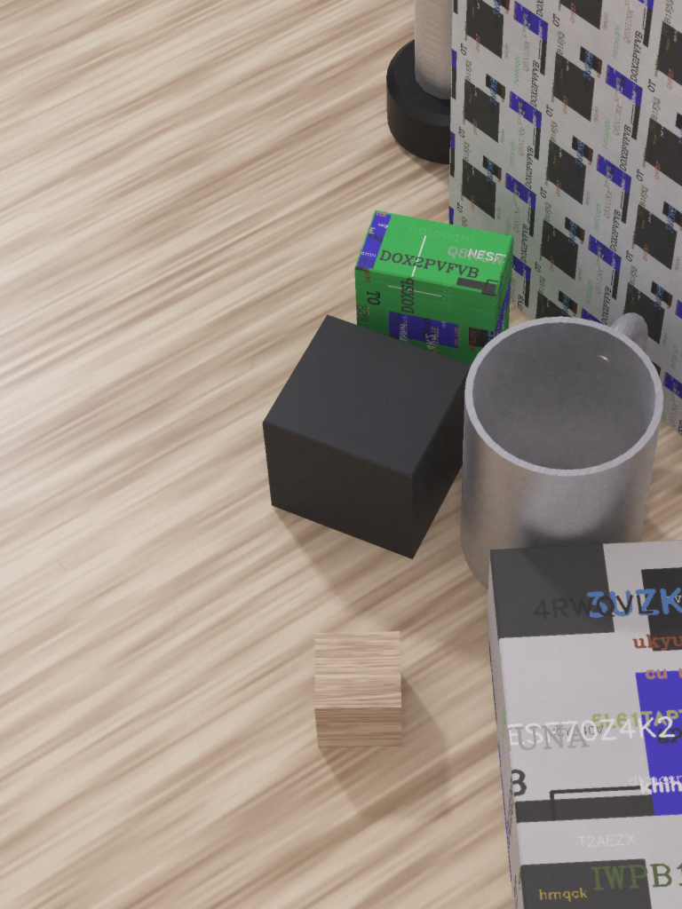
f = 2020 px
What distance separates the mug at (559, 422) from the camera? around 883 mm
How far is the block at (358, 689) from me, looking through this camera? around 813 mm
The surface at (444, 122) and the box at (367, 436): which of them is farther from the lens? the surface at (444, 122)
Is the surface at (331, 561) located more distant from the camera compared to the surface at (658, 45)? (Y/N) Y
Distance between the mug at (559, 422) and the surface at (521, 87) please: around 146 mm
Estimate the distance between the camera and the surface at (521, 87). around 849 mm
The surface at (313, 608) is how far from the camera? around 875 mm
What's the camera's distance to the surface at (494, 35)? around 842 mm
